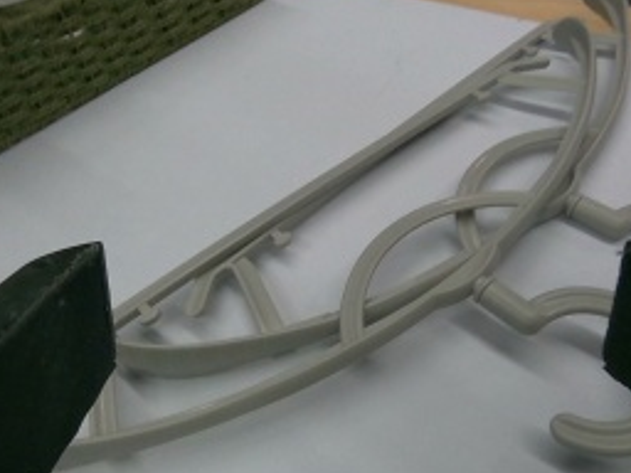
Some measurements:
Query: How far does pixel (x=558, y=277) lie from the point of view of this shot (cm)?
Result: 24.4 cm
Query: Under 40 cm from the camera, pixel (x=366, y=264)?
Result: yes
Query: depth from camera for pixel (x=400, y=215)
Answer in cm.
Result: 28.3 cm
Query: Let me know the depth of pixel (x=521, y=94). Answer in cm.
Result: 34.2 cm
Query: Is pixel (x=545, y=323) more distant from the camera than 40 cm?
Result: no
